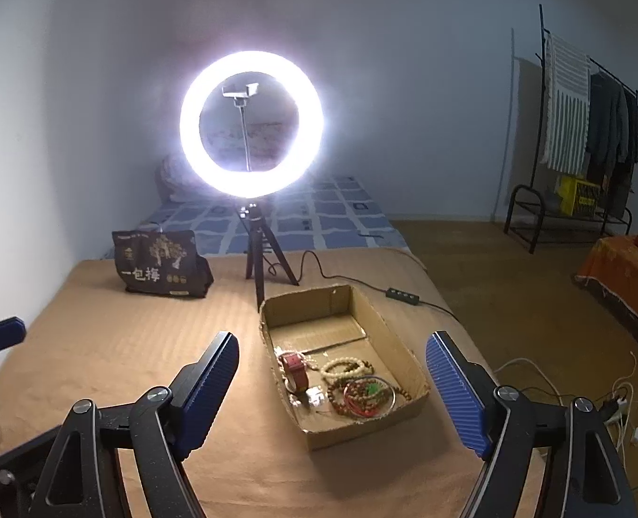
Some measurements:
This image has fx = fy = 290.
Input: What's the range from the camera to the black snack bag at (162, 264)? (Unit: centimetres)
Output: Roughly 56.0 cm
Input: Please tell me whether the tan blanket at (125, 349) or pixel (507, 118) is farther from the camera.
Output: Pixel (507, 118)
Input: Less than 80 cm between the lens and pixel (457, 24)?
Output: Nope
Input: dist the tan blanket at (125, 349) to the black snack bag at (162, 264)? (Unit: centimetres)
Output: Roughly 20.4 cm
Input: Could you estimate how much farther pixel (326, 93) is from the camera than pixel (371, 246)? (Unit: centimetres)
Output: Roughly 67.2 cm
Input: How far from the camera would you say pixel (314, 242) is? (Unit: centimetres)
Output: Roughly 84.5 cm
